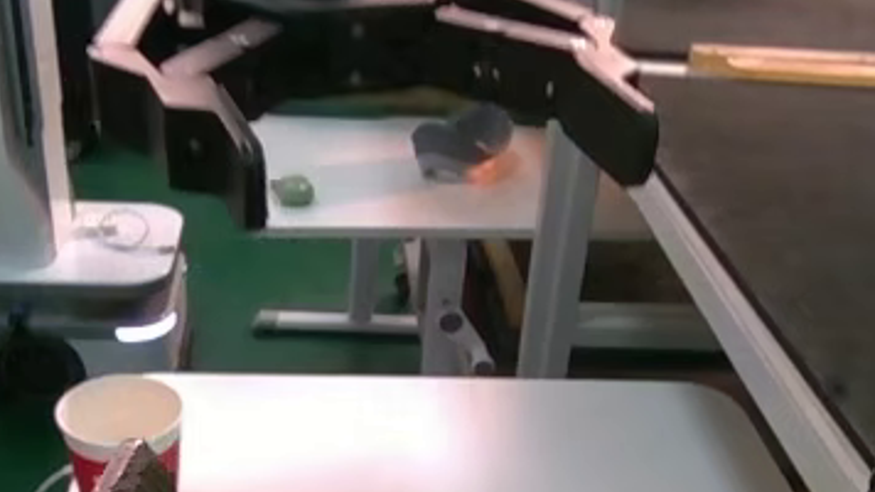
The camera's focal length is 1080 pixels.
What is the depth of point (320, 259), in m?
2.965
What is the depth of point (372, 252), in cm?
263.2
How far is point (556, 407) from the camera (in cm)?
93.3
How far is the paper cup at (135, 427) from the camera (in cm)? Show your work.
True size ≈ 7.7 cm
Endpoints: (67, 444), (181, 416)
Apparent size = sqrt((181 - 67)^2 + (444 - 416)^2) = 117 px
Distance from the camera = focal length * true size / apparent size = 1080 * 7.7 / 117 = 71.1 cm
